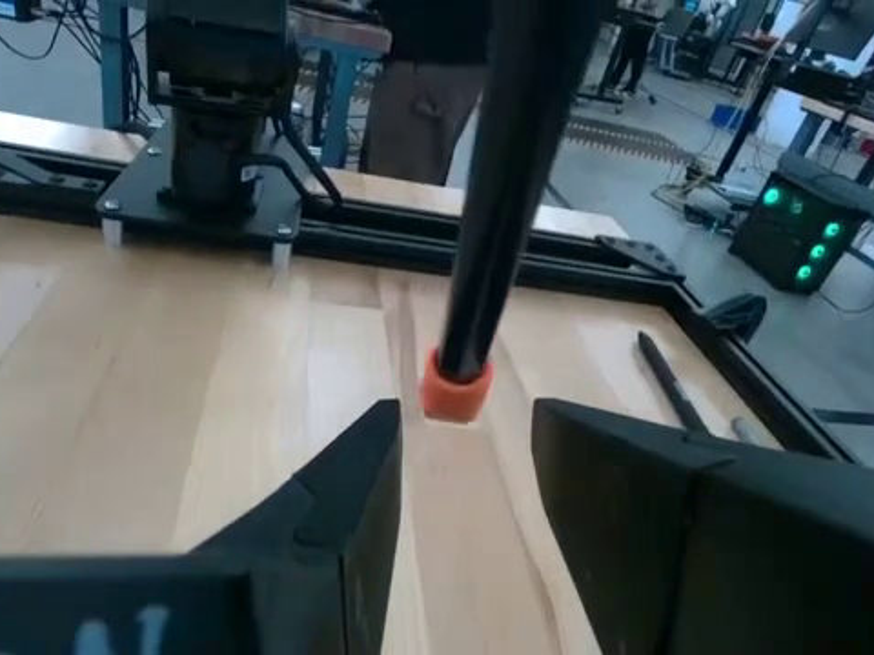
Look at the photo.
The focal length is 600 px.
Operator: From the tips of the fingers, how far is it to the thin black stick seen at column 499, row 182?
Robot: 5.8 cm
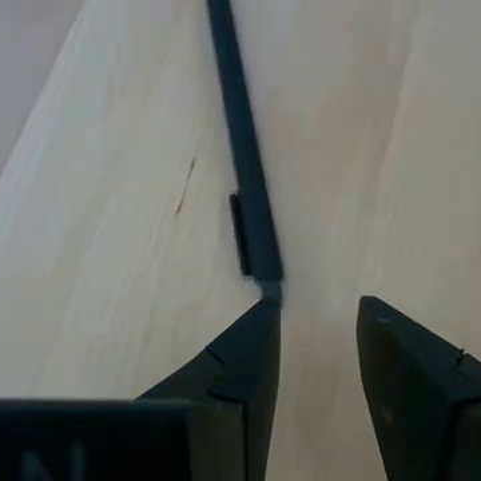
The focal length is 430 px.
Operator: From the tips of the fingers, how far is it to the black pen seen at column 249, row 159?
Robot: 7.0 cm
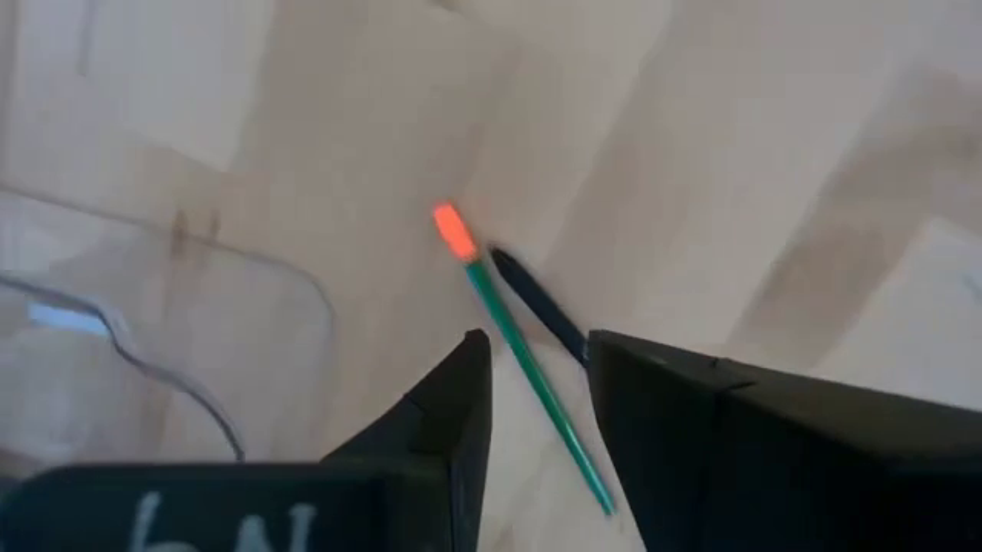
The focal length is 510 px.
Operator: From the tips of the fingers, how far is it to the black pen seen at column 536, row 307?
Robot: 11.4 cm
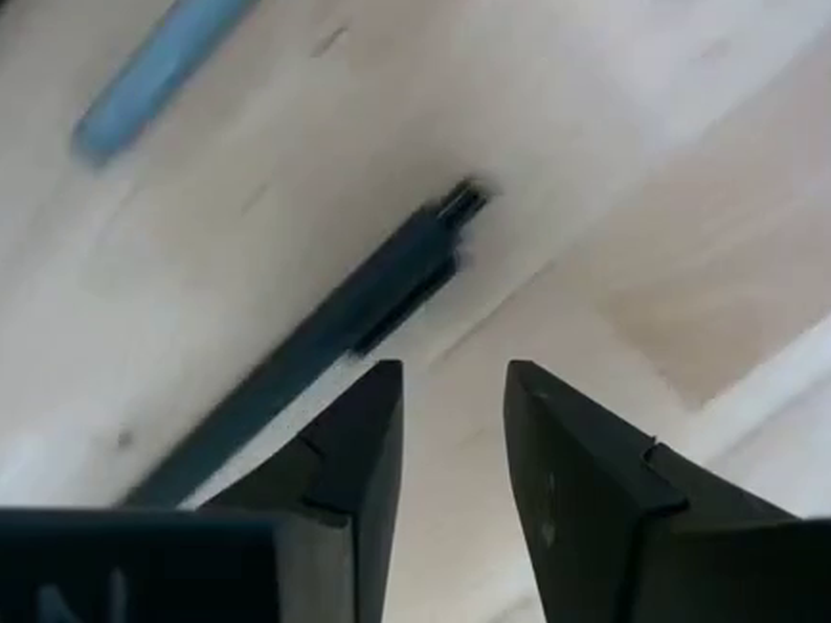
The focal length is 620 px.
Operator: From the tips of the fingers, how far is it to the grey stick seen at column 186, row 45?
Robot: 7.4 cm
